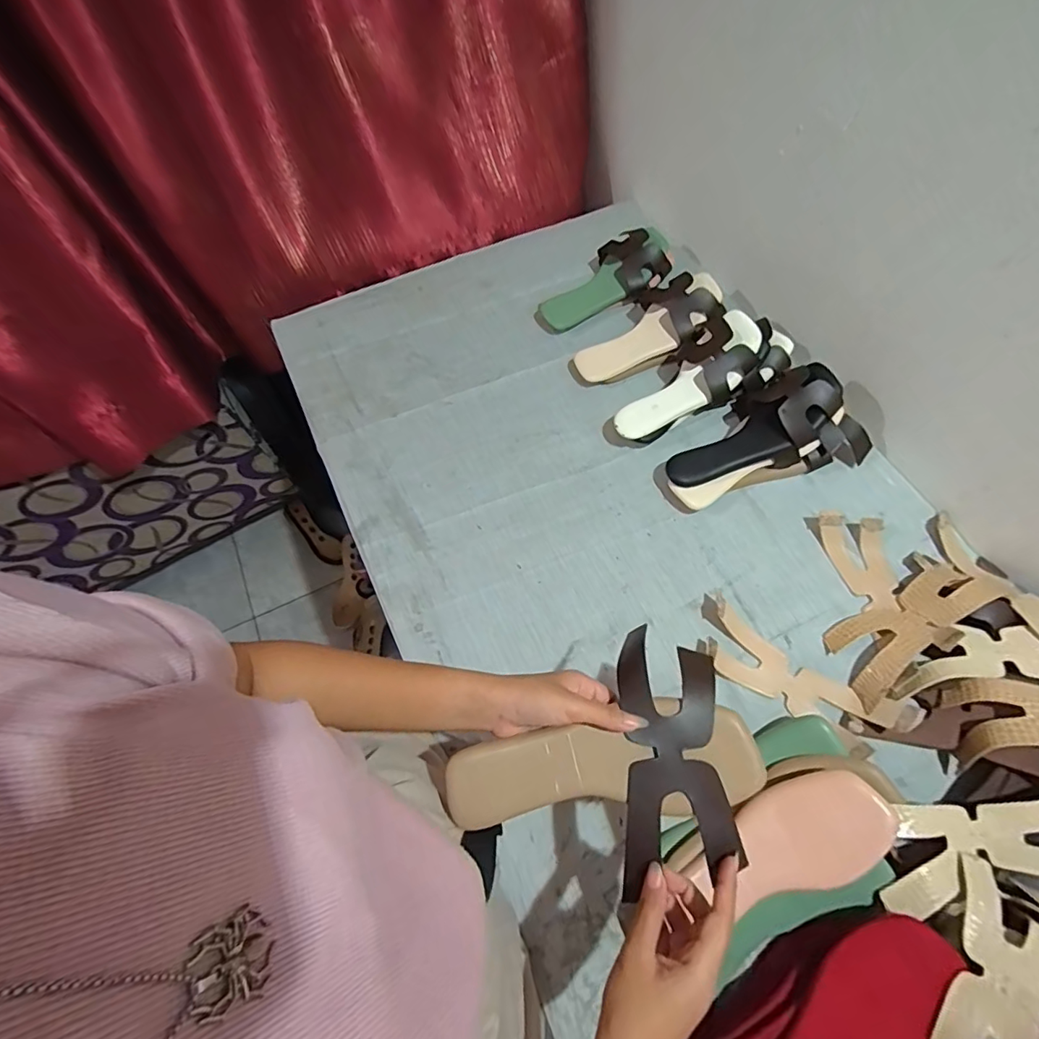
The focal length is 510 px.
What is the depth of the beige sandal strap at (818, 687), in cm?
55.9
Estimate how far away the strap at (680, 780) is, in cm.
39.9
